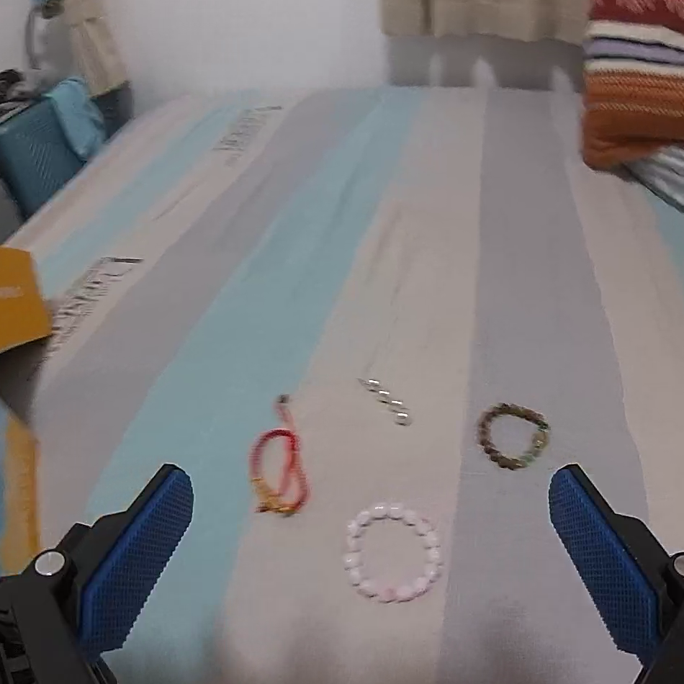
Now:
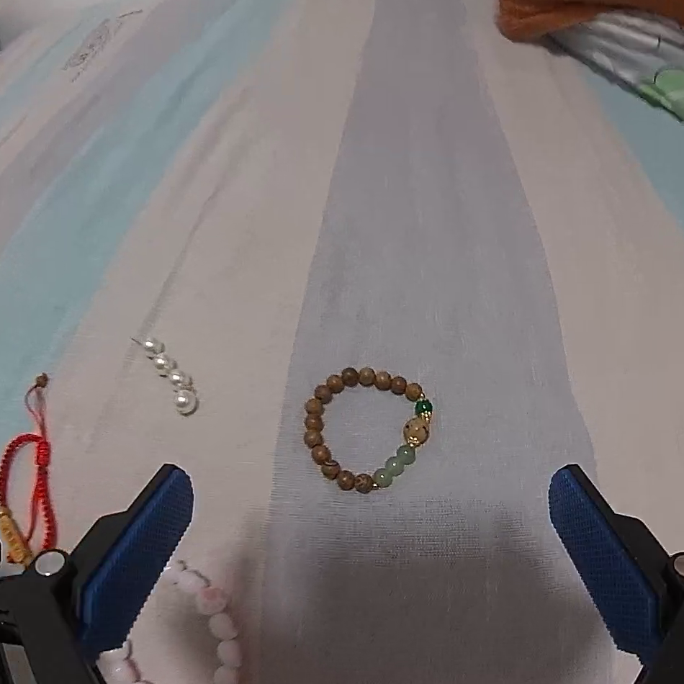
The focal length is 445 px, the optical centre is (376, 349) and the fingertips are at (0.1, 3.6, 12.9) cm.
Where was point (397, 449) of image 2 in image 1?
[530, 448]
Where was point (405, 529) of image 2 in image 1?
[534, 490]
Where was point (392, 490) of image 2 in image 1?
[527, 470]
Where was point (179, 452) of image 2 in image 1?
[400, 445]
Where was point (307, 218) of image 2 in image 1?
[465, 312]
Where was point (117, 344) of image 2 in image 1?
[344, 381]
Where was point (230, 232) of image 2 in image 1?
[414, 318]
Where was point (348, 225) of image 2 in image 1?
[491, 318]
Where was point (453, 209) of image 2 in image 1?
[556, 310]
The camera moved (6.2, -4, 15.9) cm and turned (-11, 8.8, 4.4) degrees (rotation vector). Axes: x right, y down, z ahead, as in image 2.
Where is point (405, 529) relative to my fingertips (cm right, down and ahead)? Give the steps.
In image 1: (534, 490)
Lens distortion: noticeable, but triangulation still works here
Corrected for the turn = (534, 490) rotated by (11, -8.8, -4.4) degrees = (462, 388)
Parallax in y = 388 - 529 = -141 px
Pixels from centre = 388 - 349 = 39 px
Depth = (focal length * move down - pixels from centre * move ahead) / parallax = (445 * (-4) - 39 * 15.9) / (-141) = (-1780 - 620.1) / (-141) = -2400.1 / (-141) = 17.0 cm
Right of the camera ≈ 1.2 cm
Down from the camera ≈ 7.3 cm
From the fingertips = (right, down, depth) - fingertips = (1.2, 7.3, 17.0) - (0.1, 3.6, 12.9) = (1.1, 3.7, 4.1) cm
Between the fingers? no
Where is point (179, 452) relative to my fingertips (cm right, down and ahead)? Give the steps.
In image 1: (400, 445)
Lens distortion: too large to triangulate
Depth ≈ 19.4 cm
Right of the camera ≈ -9.4 cm
Down from the camera ≈ 4.9 cm
From the fingertips = (right, down, depth) - fingertips = (-9.4, 4.9, 19.4) - (0.1, 3.6, 12.9) = (-9.5, 1.3, 6.5) cm
Between the fingers? no
